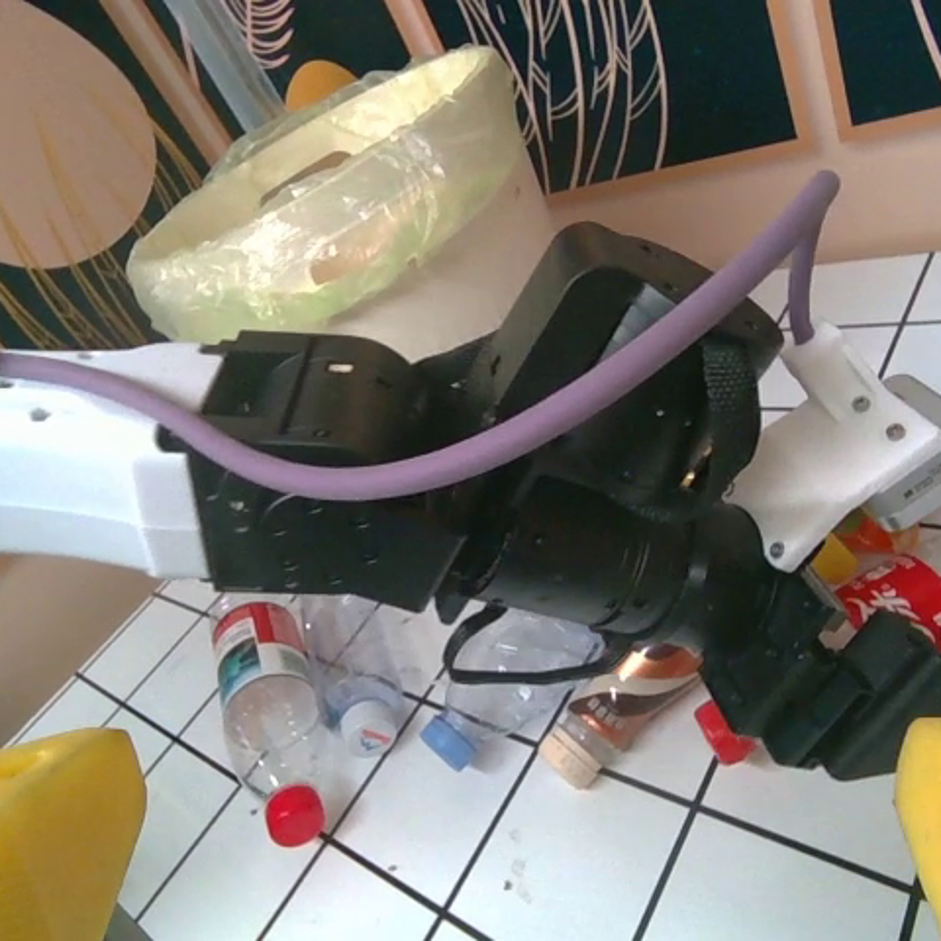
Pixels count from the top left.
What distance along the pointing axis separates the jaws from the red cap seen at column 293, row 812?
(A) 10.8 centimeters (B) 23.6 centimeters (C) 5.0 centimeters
(B) 23.6 centimeters
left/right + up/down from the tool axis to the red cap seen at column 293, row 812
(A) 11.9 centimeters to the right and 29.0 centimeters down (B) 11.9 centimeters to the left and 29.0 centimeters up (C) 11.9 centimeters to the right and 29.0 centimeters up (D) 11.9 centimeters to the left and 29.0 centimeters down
(D) 11.9 centimeters to the left and 29.0 centimeters down
